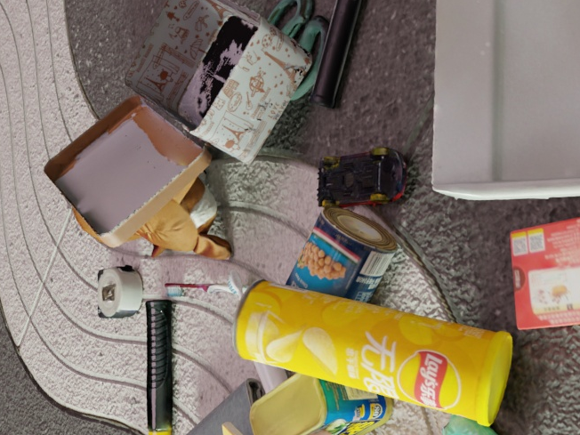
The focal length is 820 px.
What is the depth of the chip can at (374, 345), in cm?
64.2
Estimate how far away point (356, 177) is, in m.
0.724
